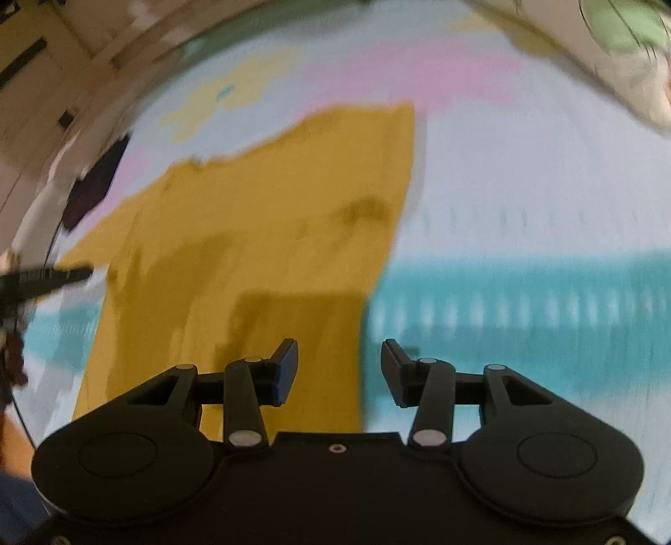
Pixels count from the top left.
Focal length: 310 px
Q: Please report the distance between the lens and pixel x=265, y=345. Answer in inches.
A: 8.7 in
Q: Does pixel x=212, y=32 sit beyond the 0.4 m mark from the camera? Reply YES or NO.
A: YES
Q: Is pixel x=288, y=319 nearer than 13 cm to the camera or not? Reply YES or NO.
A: NO
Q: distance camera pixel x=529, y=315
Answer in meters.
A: 0.171 m
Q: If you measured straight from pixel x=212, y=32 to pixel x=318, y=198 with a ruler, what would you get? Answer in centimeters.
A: 104.4 cm
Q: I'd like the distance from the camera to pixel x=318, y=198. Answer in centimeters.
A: 26.5 cm
